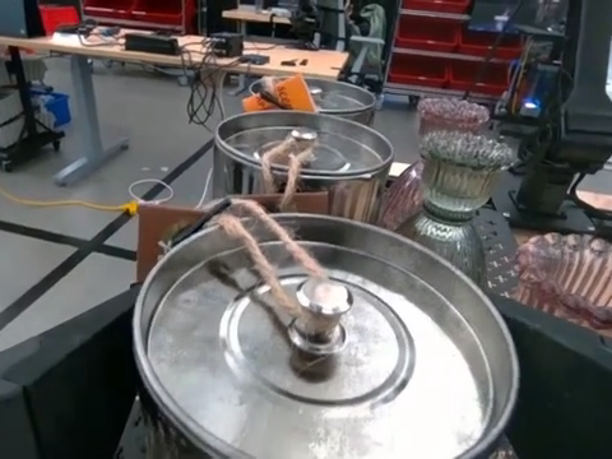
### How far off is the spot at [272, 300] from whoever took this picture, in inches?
Approximately 3.6 inches.

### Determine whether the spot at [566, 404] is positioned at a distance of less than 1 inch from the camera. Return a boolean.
False

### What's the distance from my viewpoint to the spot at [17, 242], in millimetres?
1852 millimetres from the camera.

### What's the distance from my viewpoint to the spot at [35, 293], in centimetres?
Depth: 159.5 centimetres.

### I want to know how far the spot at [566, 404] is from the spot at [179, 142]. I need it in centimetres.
Just about 321.4 centimetres.

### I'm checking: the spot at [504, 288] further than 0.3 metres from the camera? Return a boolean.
False

